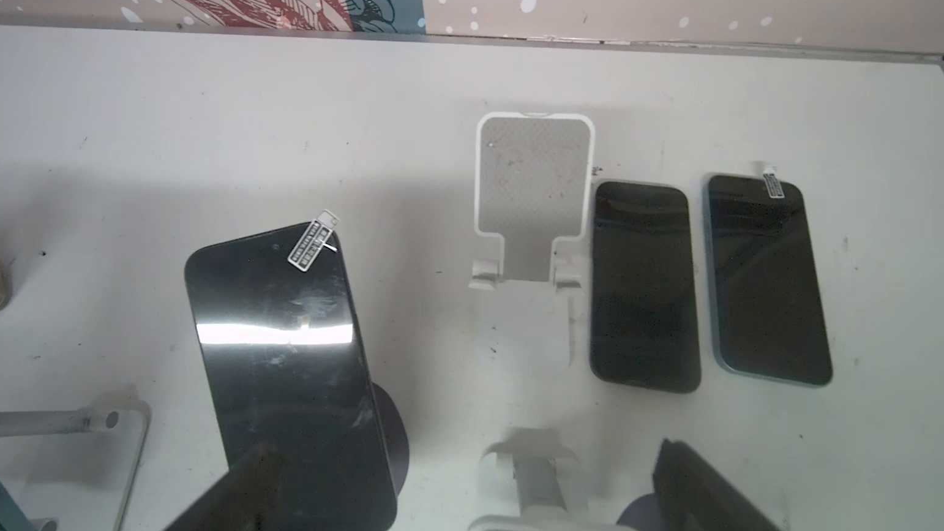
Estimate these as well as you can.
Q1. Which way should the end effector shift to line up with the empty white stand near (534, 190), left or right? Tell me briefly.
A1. Right, that's it.

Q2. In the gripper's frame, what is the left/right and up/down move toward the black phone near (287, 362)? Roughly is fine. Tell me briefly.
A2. It's 9 centimetres to the left and 5 centimetres down.

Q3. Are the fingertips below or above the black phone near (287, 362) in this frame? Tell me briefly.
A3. In the frame, the fingertips are below the black phone near (287, 362).

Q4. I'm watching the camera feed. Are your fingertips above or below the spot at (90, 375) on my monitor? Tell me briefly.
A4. The fingertips appear below the spot at (90, 375) in the photo.

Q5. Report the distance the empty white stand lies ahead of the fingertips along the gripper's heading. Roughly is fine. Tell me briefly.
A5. 16 centimetres more.

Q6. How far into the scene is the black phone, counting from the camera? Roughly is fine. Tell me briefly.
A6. I'd say 20 centimetres.

